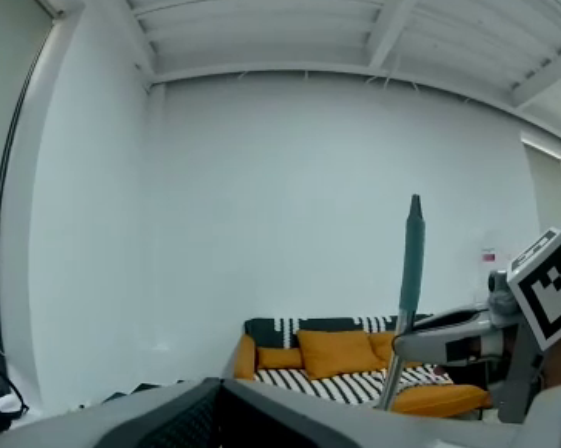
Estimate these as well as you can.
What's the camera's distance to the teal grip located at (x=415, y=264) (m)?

0.23 m

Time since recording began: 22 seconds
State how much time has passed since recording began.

22 seconds have passed since recording began.

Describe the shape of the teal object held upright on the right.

It is long and thin, narrowing to a tip at the top.

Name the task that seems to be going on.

Holding up a long stick-like object with a gripper

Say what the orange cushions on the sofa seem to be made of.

They seem to be made of fabric.

